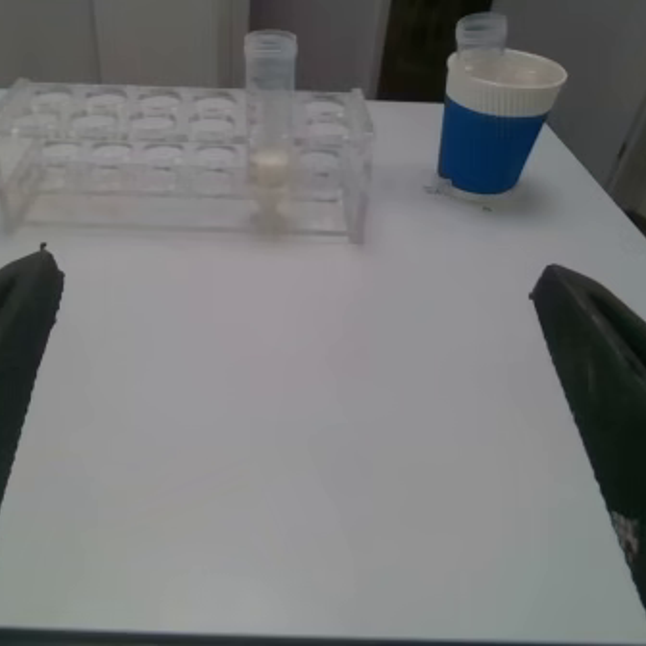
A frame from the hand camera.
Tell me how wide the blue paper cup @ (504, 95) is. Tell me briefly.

The real width of the blue paper cup @ (504, 95) is roughly 6.1 centimeters.

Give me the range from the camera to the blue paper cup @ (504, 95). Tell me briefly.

Measured from the camera, the blue paper cup @ (504, 95) is 39.7 centimeters away.

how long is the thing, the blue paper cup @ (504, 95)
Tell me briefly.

The length of the blue paper cup @ (504, 95) is about 9.9 centimeters.

